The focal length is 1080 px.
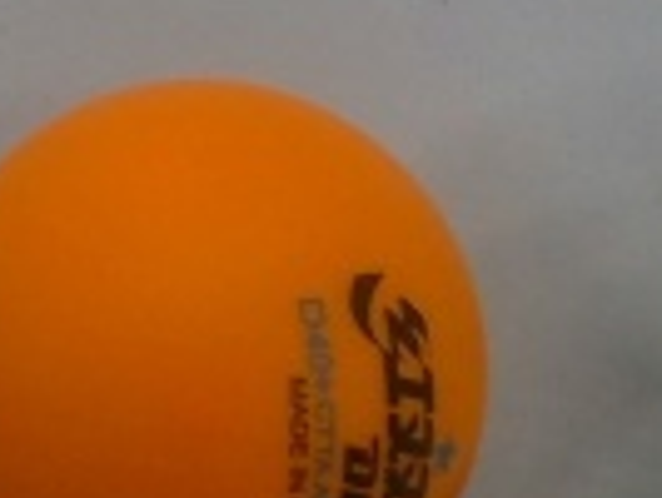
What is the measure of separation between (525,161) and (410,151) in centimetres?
1.2

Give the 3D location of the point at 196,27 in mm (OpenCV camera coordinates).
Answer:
(-14, -24, 114)

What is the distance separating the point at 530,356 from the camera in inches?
4.29

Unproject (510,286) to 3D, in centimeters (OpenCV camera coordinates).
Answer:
(1.7, 0.3, 11.1)

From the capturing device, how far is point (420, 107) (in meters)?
0.116

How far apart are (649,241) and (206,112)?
6.0 centimetres

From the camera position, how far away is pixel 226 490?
0.063m

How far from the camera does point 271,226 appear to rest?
0.065m

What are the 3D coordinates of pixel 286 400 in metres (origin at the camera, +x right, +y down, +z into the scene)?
(-0.003, 0.008, 0.062)

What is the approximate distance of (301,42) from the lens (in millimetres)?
116

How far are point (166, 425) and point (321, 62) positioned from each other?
0.062 m

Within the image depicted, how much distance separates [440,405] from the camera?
6.9 centimetres

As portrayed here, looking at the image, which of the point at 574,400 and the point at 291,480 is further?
the point at 574,400

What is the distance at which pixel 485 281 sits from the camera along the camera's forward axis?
0.363ft

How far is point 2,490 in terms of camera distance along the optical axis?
6.7 centimetres

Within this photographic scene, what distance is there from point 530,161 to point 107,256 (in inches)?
2.48

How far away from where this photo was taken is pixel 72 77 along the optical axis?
0.108 metres
